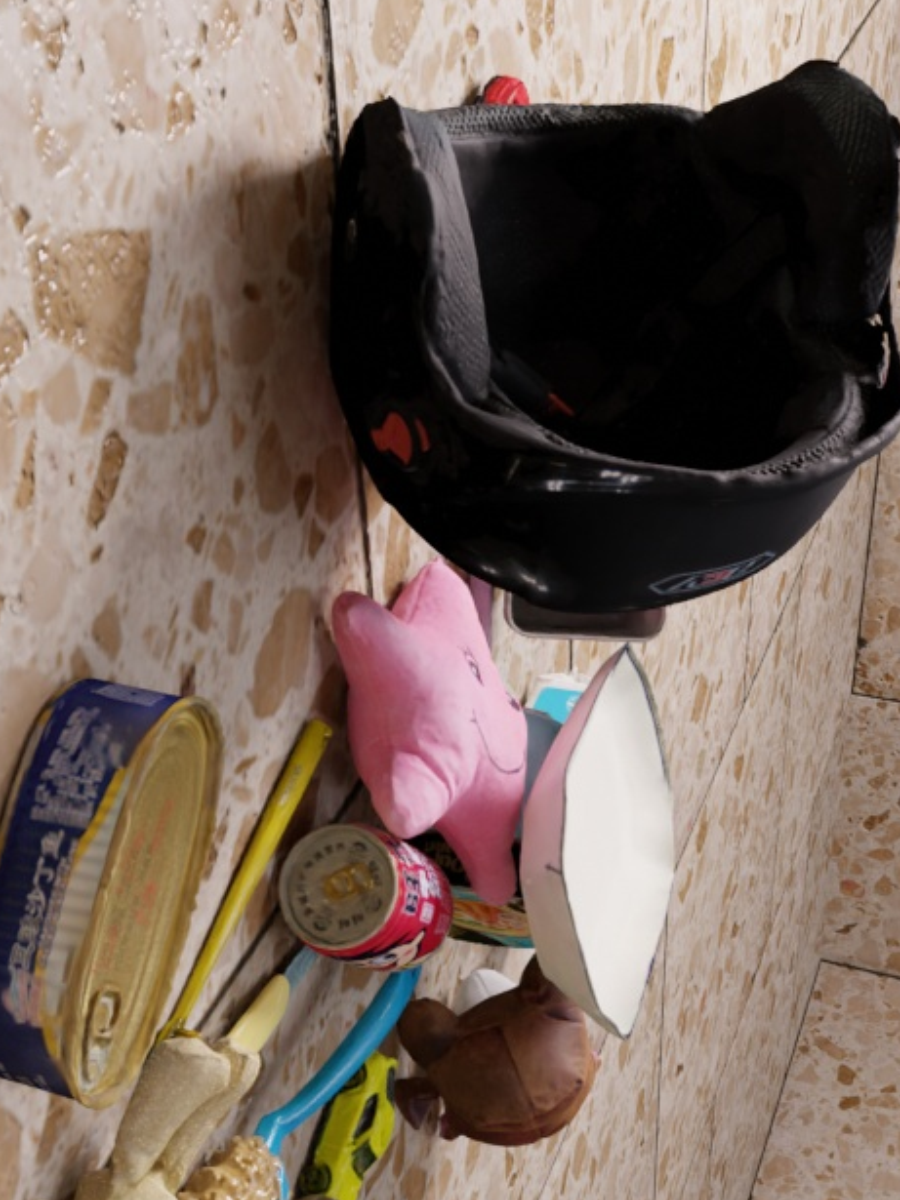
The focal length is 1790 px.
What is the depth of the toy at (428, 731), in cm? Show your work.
Endpoints: (402, 588), (501, 904)
Physical size ≈ 16.8 cm
Size in pixels = √((501 - 402)² + (904 - 588)²) = 331 px
Distance = focal length × physical size / size in pixels = 1790 × 16.8 / 331 = 90.9 cm
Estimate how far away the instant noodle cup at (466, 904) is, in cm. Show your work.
Endpoints: (543, 691), (502, 947)
Physical size ≈ 14.9 cm
Size in pixels = √((543 - 502)² + (947 - 691)²) = 259 px
Distance = focal length × physical size / size in pixels = 1790 × 14.9 / 259 = 103.0 cm
